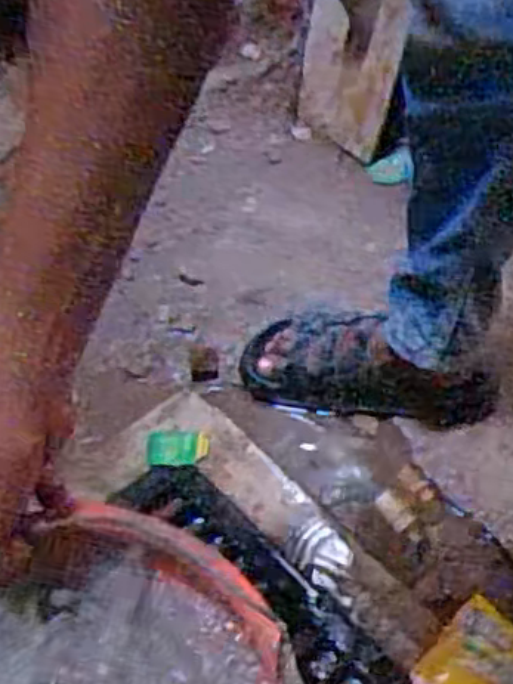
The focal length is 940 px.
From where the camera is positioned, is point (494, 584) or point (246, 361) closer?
point (494, 584)

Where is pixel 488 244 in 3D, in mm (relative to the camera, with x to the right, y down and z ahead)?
(211, -88, 849)

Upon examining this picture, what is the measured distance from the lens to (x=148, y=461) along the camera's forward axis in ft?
3.263

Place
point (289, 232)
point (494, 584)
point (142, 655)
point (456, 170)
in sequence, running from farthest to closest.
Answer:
point (289, 232) → point (494, 584) → point (456, 170) → point (142, 655)

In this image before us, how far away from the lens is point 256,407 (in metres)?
1.037

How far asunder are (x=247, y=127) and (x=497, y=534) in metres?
0.621

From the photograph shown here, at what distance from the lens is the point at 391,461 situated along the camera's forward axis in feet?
3.274

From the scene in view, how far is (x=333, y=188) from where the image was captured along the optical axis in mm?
1267

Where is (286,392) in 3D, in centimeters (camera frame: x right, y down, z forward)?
(3.4, 5.7, 104.2)

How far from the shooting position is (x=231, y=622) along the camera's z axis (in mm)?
528

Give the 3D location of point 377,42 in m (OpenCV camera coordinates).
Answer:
(0.146, -0.354, 1.141)

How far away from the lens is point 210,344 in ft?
3.569

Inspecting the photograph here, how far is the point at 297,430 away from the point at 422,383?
14.8 centimetres

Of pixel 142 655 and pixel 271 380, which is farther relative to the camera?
pixel 271 380

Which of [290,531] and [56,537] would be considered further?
[290,531]

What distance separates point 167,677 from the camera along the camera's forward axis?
51.1cm

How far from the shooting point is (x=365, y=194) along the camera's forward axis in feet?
4.174

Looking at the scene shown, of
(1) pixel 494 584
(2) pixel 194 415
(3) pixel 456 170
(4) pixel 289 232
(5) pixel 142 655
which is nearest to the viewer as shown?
(5) pixel 142 655

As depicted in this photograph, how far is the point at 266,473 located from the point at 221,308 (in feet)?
0.738

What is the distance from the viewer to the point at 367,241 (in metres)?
1.243

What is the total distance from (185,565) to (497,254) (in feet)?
1.479

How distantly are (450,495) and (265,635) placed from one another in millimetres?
500

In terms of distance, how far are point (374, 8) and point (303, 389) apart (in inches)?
18.12
